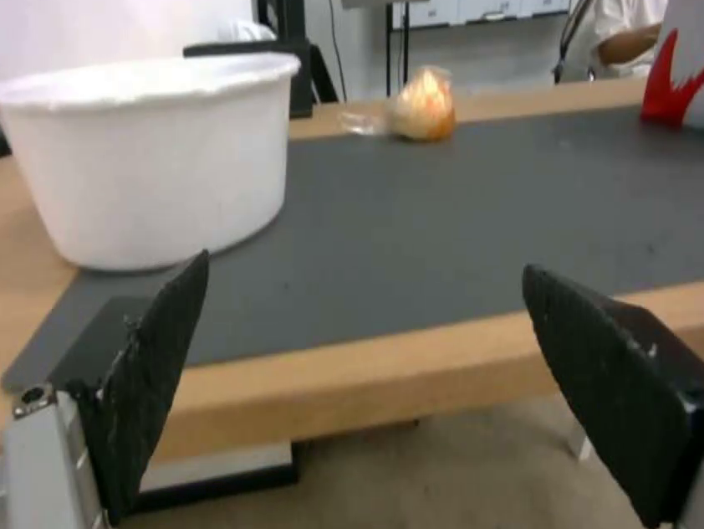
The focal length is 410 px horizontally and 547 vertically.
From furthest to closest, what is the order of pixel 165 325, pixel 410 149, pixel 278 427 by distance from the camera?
1. pixel 410 149
2. pixel 278 427
3. pixel 165 325

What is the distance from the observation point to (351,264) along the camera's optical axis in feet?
0.901

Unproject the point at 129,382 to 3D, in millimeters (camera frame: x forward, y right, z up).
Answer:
(84, -48, -19)

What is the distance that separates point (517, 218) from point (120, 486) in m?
0.310

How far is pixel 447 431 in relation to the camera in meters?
1.261

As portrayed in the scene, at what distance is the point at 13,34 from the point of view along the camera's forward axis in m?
0.671

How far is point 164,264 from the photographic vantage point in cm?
26.9

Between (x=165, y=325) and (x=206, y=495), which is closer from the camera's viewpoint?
(x=165, y=325)

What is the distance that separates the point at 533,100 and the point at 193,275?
74.1 centimetres

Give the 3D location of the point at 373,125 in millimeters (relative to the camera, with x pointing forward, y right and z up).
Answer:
(557, 28, 142)

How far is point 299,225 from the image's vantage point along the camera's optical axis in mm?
326

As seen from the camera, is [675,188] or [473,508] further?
[473,508]

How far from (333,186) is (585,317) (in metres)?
0.318

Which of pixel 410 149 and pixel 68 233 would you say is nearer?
pixel 68 233

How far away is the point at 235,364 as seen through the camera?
201 mm

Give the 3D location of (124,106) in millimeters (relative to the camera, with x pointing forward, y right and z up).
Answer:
(218, -126, 66)

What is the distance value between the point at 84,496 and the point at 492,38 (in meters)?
3.427

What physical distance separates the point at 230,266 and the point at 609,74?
2.208 metres

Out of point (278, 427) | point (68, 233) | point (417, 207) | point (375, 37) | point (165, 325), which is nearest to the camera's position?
point (165, 325)

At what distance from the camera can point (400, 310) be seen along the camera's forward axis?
23.3 cm

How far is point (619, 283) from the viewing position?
249 mm

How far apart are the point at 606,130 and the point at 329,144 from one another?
0.356 meters

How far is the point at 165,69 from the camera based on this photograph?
16.14 inches
